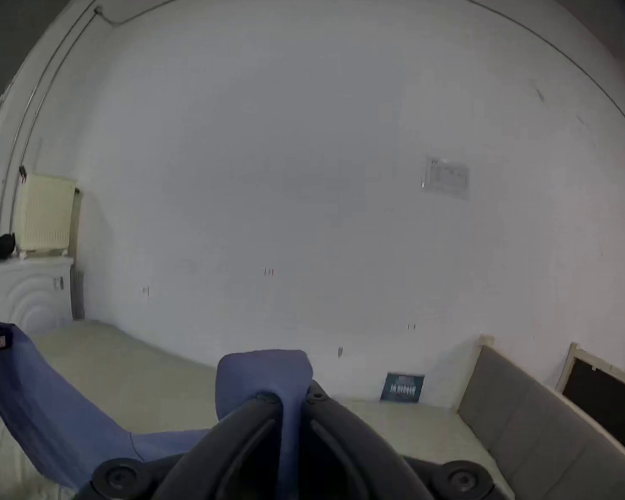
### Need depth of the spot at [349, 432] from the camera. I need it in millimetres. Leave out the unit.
61

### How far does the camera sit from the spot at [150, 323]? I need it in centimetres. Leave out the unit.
100.1

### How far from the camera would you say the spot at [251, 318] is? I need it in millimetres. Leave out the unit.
956

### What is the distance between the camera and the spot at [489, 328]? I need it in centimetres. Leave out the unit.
86.4

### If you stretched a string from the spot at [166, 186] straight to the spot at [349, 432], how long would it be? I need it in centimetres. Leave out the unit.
124.9

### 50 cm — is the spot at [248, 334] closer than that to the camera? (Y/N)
N

